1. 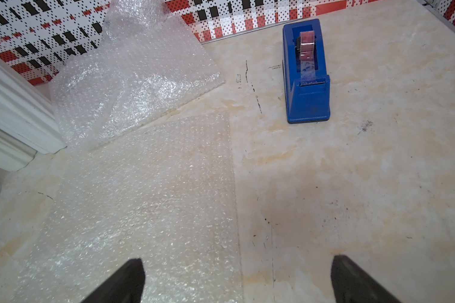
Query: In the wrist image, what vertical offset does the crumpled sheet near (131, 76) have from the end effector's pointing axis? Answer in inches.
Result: up 2.0
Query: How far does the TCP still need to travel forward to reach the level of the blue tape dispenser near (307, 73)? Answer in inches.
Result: 9.7
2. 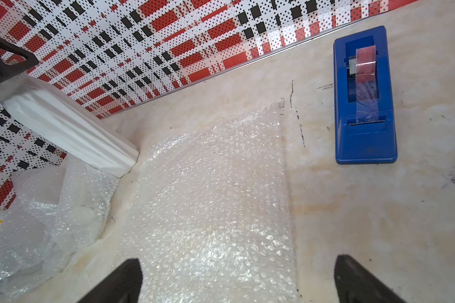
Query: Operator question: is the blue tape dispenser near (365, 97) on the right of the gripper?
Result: yep
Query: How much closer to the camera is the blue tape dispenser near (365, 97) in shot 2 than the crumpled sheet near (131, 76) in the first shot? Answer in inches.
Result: 5.4
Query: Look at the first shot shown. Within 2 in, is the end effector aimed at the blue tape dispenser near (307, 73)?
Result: nope
